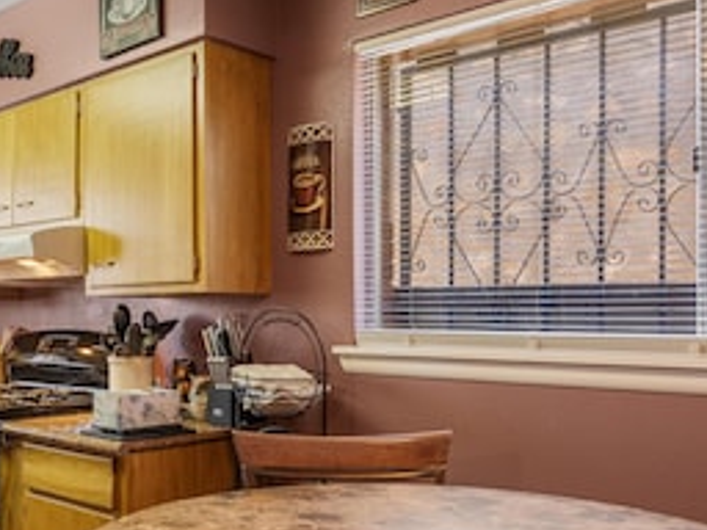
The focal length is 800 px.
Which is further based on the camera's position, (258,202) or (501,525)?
(258,202)

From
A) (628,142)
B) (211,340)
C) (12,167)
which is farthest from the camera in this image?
(12,167)

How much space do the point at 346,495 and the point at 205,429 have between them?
102cm

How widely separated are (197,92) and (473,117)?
34.6 inches

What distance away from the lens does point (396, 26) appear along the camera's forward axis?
2.60 meters

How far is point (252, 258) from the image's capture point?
2.76 metres

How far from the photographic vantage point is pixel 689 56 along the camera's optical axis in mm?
2184

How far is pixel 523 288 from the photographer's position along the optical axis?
94.3 inches

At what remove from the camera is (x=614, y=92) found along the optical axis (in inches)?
90.1

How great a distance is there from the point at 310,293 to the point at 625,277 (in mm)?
974

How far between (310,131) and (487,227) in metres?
0.70

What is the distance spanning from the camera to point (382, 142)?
266 cm

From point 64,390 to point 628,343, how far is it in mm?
2214

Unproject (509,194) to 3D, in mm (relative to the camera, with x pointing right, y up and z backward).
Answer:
(423, 194, -2434)

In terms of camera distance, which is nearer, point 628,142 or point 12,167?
point 628,142

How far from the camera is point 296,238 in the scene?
2.77 m

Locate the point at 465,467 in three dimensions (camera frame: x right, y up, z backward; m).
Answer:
(0.30, -0.59, -2.36)

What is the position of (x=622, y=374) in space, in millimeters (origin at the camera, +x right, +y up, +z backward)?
(651, -280, -2153)

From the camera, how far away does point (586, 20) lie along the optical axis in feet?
7.64

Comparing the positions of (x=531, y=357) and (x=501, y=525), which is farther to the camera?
(x=531, y=357)

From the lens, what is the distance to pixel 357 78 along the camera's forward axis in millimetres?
2677

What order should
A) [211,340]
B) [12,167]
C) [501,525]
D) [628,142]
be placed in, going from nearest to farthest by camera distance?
[501,525] < [628,142] < [211,340] < [12,167]

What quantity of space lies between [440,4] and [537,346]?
1045 mm
